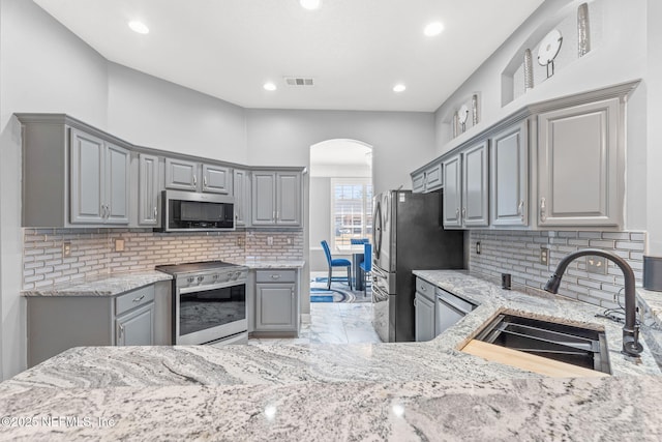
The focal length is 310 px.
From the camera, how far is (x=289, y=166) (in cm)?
406

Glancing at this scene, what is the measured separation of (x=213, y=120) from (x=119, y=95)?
1.00 metres

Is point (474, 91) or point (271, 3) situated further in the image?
point (474, 91)

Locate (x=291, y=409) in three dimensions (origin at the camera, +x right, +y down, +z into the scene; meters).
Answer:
(-0.08, 0.39, 0.63)

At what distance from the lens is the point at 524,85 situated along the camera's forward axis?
250 centimetres

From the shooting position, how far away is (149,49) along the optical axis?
9.13 feet

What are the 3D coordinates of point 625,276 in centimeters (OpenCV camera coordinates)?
(107, 20, 112)

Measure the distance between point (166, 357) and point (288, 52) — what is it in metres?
2.71

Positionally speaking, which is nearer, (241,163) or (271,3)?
(271,3)

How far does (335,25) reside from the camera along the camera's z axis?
2.44m

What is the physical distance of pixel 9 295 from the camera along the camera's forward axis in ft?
6.76

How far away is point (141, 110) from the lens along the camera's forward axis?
3238 millimetres

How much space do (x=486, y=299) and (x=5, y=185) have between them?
3261mm

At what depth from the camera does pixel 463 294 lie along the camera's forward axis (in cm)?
213

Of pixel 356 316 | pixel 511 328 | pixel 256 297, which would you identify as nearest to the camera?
pixel 511 328

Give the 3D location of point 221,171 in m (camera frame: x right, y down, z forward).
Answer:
(-1.27, -0.58, 3.57)

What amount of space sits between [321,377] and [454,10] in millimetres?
2613

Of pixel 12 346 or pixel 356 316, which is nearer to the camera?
pixel 12 346

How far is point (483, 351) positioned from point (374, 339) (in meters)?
2.48

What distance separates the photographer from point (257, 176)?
3.83m

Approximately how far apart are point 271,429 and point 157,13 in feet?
9.43

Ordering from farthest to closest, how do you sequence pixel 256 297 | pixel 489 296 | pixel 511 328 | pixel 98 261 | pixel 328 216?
pixel 328 216
pixel 256 297
pixel 98 261
pixel 489 296
pixel 511 328

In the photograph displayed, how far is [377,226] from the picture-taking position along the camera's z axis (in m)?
3.67
